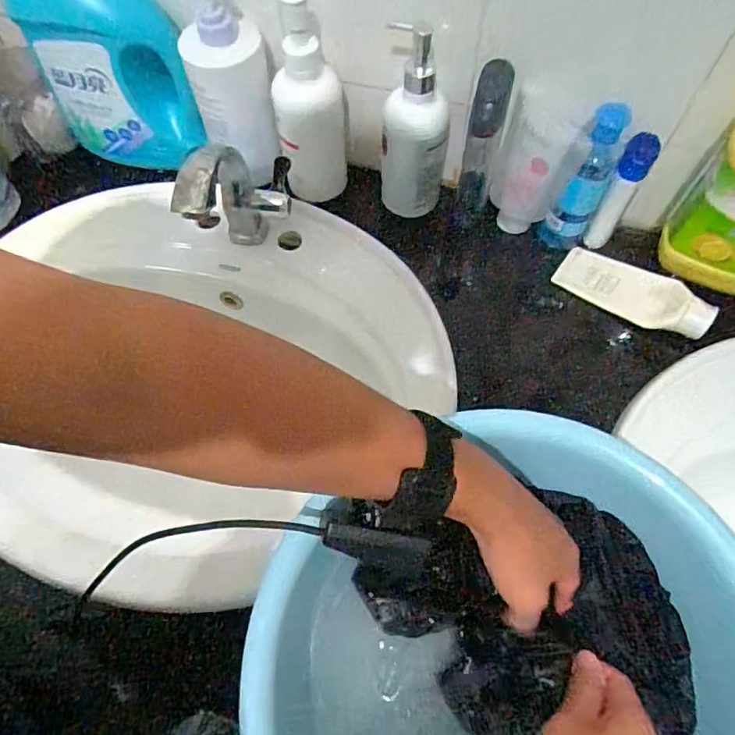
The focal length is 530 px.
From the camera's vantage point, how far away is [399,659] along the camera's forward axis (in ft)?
1.33

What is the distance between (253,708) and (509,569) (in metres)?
0.18

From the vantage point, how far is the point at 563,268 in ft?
1.92

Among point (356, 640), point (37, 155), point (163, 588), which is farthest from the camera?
point (37, 155)

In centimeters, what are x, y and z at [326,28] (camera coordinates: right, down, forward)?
(-4.2, -34.4, 53.6)

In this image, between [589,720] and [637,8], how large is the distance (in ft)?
1.57

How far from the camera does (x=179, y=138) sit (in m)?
0.62

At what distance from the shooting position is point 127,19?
51.2 centimetres

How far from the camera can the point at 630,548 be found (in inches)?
15.88

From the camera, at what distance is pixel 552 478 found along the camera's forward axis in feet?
1.37

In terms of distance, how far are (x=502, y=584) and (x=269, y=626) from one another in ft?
0.51

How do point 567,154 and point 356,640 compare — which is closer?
point 356,640

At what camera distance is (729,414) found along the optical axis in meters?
0.51

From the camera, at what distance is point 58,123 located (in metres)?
0.66

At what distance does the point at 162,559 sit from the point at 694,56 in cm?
60.6

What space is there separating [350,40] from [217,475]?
1.617 ft

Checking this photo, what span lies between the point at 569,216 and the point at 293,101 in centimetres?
30.7

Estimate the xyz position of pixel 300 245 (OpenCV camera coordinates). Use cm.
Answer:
(-7.6, -13.8, 59.8)

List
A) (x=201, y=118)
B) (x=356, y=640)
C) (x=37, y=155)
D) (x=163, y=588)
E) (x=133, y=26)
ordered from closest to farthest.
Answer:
1. (x=356, y=640)
2. (x=163, y=588)
3. (x=133, y=26)
4. (x=201, y=118)
5. (x=37, y=155)

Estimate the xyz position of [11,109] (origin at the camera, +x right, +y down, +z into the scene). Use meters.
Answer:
(-0.425, -0.308, 0.631)

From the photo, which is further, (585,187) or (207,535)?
(585,187)

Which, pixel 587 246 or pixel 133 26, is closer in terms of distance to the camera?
pixel 133 26

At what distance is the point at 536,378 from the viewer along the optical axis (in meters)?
0.59
